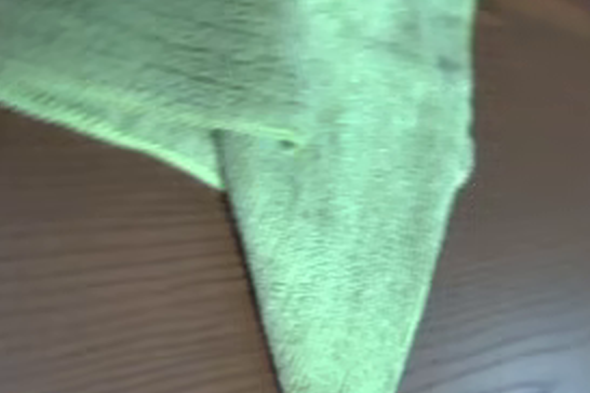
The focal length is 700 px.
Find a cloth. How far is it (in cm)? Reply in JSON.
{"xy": [221, 16], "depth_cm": 20.3}
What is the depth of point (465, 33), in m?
0.297
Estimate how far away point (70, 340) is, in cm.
19.6
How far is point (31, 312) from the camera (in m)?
0.188
